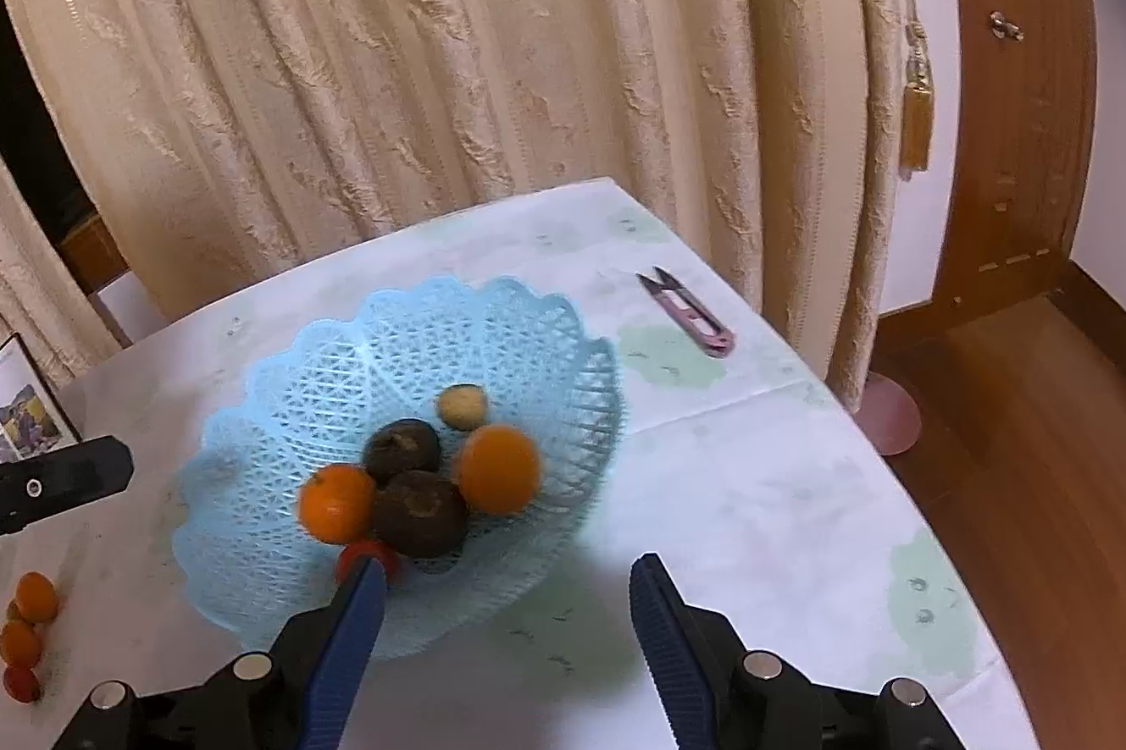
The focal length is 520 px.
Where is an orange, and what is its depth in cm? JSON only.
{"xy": [496, 465], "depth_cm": 21.2}
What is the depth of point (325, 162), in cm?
62.5
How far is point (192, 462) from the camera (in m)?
0.23
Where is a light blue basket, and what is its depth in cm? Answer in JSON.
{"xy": [313, 405], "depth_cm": 28.8}
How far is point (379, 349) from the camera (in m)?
0.30
